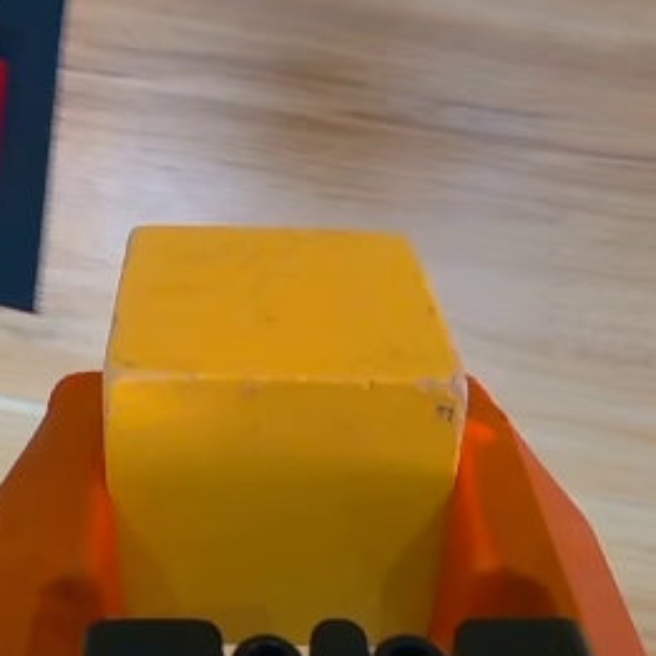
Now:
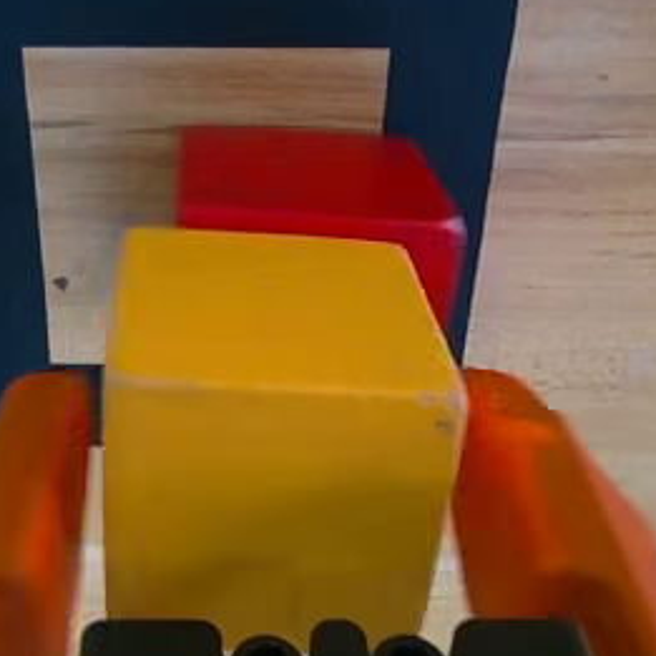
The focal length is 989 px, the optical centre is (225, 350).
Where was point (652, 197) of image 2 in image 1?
[167, 125]
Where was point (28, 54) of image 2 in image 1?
out of view
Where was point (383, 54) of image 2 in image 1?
out of view
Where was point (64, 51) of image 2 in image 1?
out of view
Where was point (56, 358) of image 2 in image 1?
out of view
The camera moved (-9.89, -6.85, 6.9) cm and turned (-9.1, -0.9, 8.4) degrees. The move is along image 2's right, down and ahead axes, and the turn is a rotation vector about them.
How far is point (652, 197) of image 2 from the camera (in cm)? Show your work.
In image 1: (167, 125)
Lens distortion: small
Corrected for the turn = (167, 125) rotated by (9.1, 0.9, -8.4) degrees = (134, -36)
Disparity in x = 134 - 652 = -518 px
Pixels from centre = 134 - 225 = -91 px
Depth = (focal length * move right - pixels from centre * move ahead) / disparity = (989 * (-9.89) - (-91) * 6.9) / (-518) = (-9781.21 - (-627.9)) / (-518) = -9153.31 / (-518) = 17.7 cm
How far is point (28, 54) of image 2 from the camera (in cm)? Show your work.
In image 1: out of view, so can't triangulate
Depth by eye ≈ 16.8 cm
